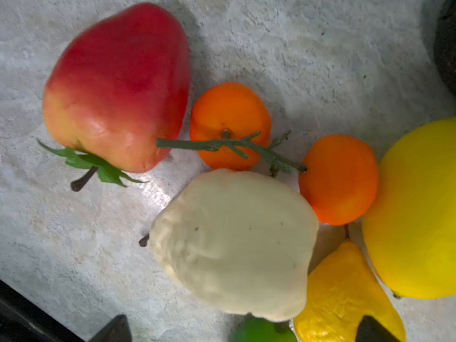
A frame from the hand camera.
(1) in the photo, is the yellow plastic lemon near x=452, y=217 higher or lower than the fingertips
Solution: In the photo, the yellow plastic lemon near x=452, y=217 appears higher than the fingertips.
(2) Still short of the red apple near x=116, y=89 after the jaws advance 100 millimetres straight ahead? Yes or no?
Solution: No.
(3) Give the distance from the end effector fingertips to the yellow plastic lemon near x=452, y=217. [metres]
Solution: Estimated at 0.093 metres.
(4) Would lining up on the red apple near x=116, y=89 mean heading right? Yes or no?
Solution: No.
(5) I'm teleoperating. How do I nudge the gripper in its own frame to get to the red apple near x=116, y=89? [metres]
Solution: Go 0.049 metres to the left, 0.072 metres up and 0.046 metres forward.
